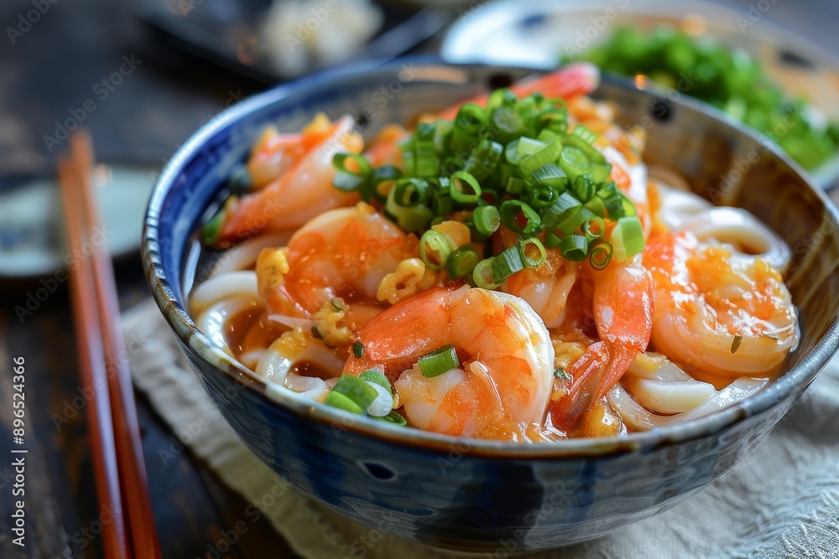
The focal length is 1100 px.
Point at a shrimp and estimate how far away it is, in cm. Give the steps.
Location: (483, 357)
Endpoints: (359, 332), (550, 387)
Span in the image = √((550 - 359)² + (387 - 332)²) = 199 px
Real span ≈ 4.7 cm
Distance = focal length · real span / span in the image = 1100 · 4.7 / 199 = 26.0 cm
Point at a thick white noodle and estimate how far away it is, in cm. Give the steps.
Location: (704, 408)
Endpoints: (618, 413), (768, 381)
Span in the image = √((768 - 618)² + (413 - 381)²) = 153 px
Real span ≈ 3.8 cm
Distance = focal length · real span / span in the image = 1100 · 3.8 / 153 = 27.3 cm
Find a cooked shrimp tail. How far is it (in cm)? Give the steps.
Location: (614, 335)
Endpoints: (572, 421), (639, 258)
Span in the image = √((639 - 572)² + (421 - 258)²) = 176 px
Real span ≈ 4.4 cm
Distance = focal length · real span / span in the image = 1100 · 4.4 / 176 = 27.5 cm
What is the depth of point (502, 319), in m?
0.260
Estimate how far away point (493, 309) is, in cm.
26.1
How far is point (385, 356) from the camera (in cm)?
26.7
